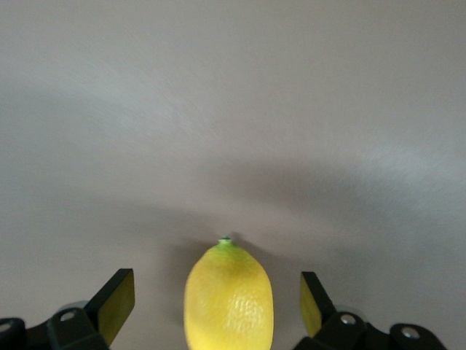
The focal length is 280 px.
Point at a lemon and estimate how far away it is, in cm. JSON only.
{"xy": [228, 299], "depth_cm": 17.1}
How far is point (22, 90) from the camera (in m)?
0.215
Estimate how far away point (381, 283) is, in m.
0.226
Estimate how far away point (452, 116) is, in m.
0.211
